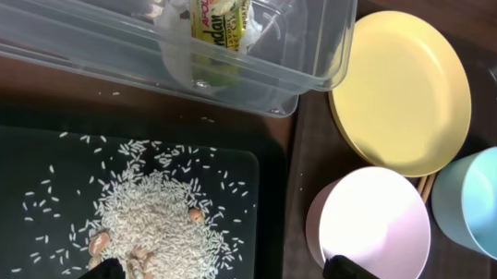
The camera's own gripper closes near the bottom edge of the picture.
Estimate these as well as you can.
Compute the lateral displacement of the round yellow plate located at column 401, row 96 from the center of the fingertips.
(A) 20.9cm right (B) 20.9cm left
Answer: (A)
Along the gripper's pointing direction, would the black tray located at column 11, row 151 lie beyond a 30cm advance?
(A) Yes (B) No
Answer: (B)
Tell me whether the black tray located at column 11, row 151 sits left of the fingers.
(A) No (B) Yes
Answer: (B)
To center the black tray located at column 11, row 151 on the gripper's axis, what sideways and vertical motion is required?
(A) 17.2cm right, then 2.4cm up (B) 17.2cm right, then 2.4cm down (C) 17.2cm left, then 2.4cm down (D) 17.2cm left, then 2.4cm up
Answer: (C)
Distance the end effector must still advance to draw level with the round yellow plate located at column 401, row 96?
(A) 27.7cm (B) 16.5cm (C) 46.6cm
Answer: (A)
